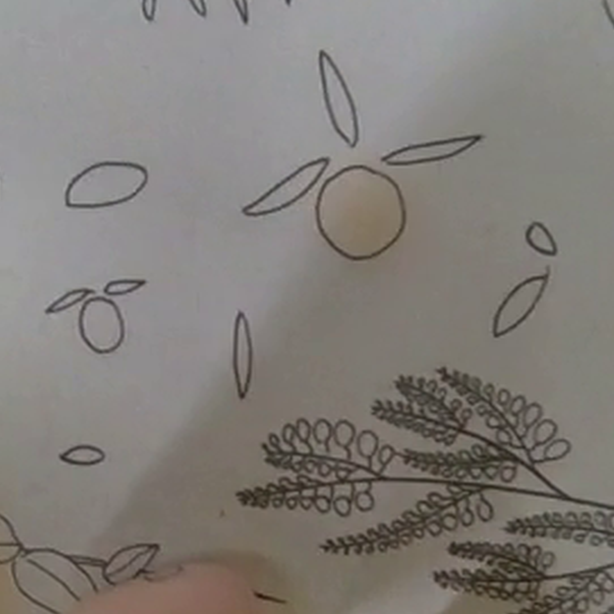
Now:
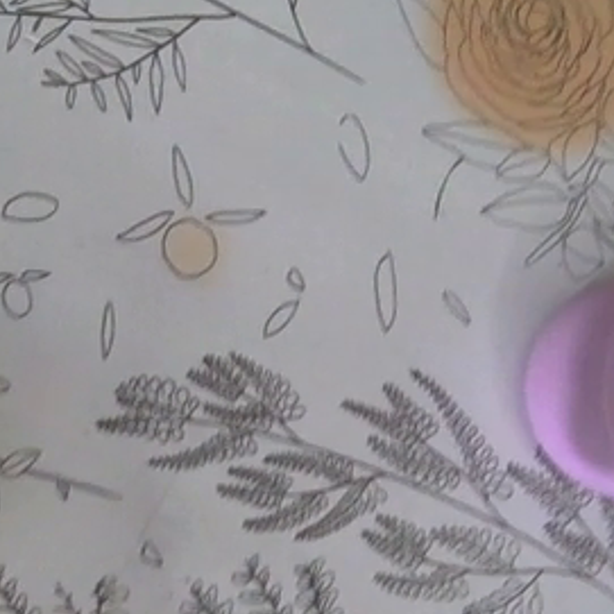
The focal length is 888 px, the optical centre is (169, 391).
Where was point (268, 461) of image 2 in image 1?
[513, 529]
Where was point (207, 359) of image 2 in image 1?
[402, 383]
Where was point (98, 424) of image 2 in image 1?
[241, 498]
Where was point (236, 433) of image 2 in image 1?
[458, 493]
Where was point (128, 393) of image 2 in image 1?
[281, 447]
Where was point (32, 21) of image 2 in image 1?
out of view
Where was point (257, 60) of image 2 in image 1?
out of view
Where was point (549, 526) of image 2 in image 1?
out of view
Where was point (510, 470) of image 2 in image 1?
out of view
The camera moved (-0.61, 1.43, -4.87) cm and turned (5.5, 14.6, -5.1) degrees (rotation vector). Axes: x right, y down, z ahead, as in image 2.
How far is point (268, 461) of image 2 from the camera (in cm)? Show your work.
Same point in image 1: (513, 529)
Lens distortion: small
Corrected for the turn = (513, 529) rotated by (-5.5, -14.6, 5.1) degrees = (259, 626)
Disparity in y = 626 − 461 = 165 px
Pixels from centre = 626 − 391 = 235 px
Depth = (focal length × move down − pixels from centre × move ahead) ÷ disparity = (888 × 1.43 − 235 × (-4.87)) ÷ 165 = (1269.84 − (-1144.45)) ÷ 165 = 2414.29 ÷ 165 = 14.6 cm
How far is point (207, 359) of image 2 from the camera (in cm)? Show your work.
Same point in image 1: (402, 383)
Lens distortion: small
Corrected for the turn = (402, 383) rotated by (-5.5, -14.6, 5.1) degrees = (167, 478)
Disparity in y = 478 − 359 = 119 px
Pixels from centre = 478 − 391 = 87 px
Depth = (focal length × move down − pixels from centre × move ahead) ÷ disparity = (888 × 1.43 − 87 × (-4.87)) ÷ 119 = (1269.84 − (-423.69)) ÷ 119 = 1693.53 ÷ 119 = 14.2 cm
